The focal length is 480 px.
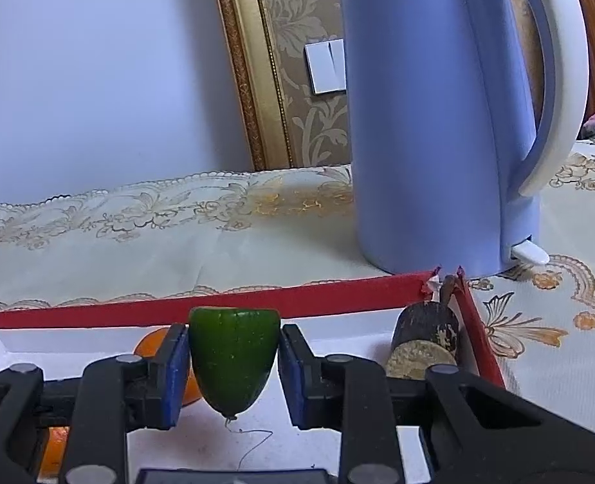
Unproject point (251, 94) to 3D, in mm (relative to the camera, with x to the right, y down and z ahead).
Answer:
(-76, -250, 792)

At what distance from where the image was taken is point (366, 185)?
1.075 ft

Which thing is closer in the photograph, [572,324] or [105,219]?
[572,324]

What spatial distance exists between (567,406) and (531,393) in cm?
2.0

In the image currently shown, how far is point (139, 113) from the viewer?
95.4cm

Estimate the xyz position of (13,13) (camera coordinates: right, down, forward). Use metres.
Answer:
(-0.616, -0.510, 0.841)

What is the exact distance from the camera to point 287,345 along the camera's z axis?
12.0 cm

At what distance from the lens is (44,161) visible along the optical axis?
0.967m

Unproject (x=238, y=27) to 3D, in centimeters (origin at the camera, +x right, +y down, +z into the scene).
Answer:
(-9.5, -37.0, 77.1)

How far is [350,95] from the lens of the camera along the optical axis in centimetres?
31.6

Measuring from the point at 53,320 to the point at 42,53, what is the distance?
0.854 meters

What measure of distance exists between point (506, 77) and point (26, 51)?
1003 millimetres

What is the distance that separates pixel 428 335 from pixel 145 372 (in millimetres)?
144

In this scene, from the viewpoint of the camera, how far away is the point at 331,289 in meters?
0.263

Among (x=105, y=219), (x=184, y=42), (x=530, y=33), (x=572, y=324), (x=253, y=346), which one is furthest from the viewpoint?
(x=184, y=42)

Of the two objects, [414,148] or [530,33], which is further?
[530,33]

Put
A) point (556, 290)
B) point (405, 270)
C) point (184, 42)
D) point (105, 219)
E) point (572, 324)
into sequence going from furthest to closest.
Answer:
point (184, 42)
point (105, 219)
point (405, 270)
point (556, 290)
point (572, 324)

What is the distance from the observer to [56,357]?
0.286 m

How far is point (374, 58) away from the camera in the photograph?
28.0 centimetres

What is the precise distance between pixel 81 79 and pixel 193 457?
37.43 inches

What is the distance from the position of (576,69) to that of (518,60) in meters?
0.051

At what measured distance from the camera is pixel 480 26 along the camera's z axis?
251mm

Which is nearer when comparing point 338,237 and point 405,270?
point 405,270
